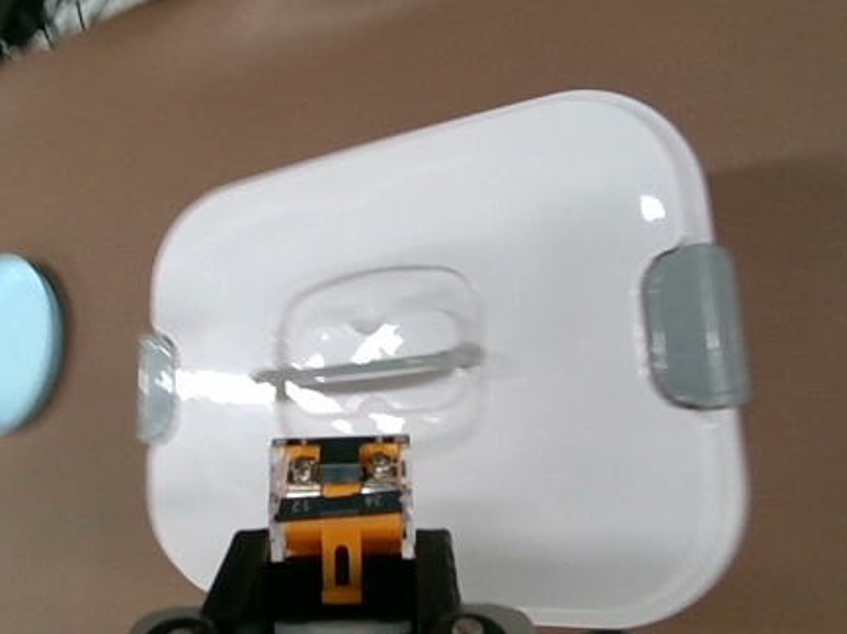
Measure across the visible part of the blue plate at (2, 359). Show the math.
Actual span ≈ 18.6 cm
Opposite edges: (3, 254), (3, 432)
Apparent span = 432 - 254 = 178 px
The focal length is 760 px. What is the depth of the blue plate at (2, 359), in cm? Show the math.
Depth = focal length * actual span / apparent span = 760 * 18.6 / 178 = 79.4 cm
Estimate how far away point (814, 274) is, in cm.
41.7
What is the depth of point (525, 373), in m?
0.33
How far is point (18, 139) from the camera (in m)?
0.84
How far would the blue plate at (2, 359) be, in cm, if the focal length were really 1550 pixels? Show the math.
Depth = focal length * actual span / apparent span = 1550 * 18.6 / 178 = 162.0 cm
